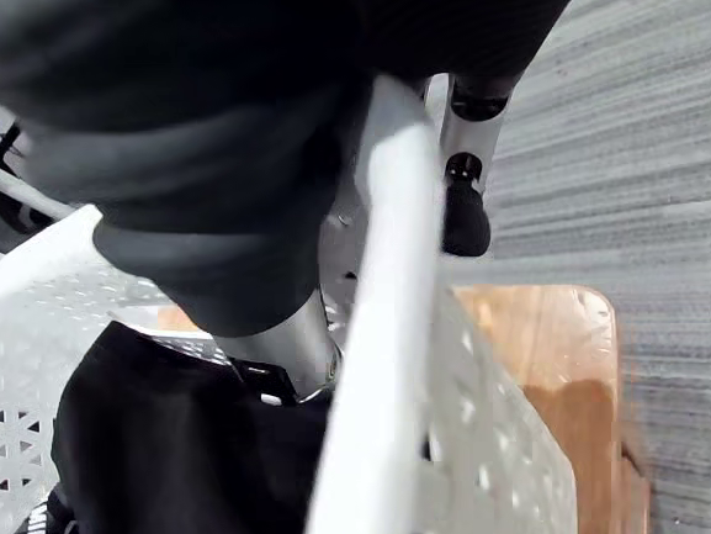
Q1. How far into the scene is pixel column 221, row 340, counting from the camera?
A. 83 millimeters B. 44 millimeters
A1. A.

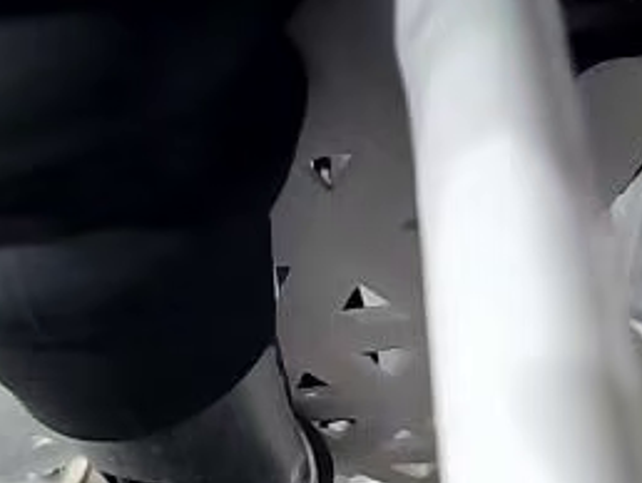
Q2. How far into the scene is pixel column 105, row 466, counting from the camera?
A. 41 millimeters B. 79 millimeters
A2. B.

